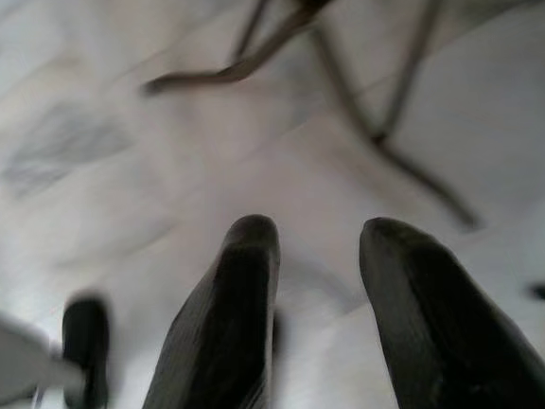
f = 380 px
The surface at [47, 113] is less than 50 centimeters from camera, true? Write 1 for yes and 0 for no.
0

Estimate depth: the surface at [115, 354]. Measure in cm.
The surface at [115, 354] sits about 63.6 centimeters away.

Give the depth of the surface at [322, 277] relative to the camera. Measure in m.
Somewhere near 0.650 meters.

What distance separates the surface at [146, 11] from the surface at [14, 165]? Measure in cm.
That's roughly 42.6 centimeters.

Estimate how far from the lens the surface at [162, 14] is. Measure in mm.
About 824 millimeters from the camera.

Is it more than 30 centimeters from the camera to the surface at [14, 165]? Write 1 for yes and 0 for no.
1

